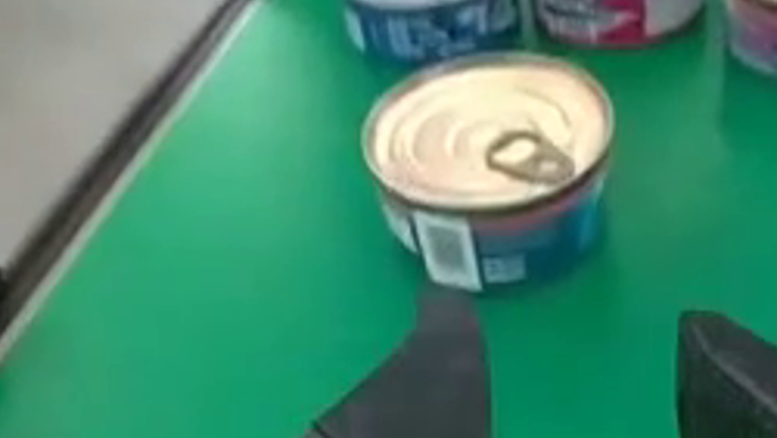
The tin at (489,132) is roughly 7.7 cm across.
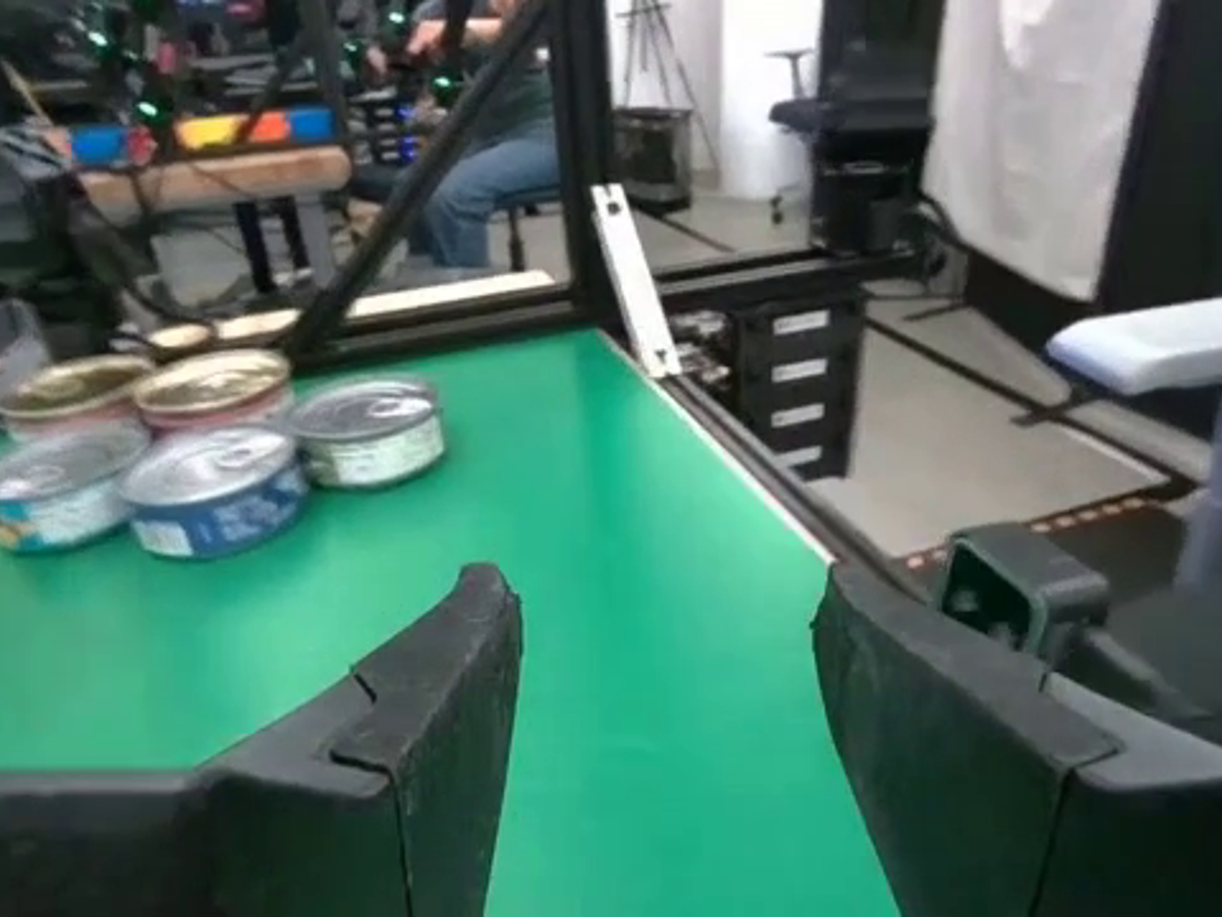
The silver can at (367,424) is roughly 7.2 cm across.
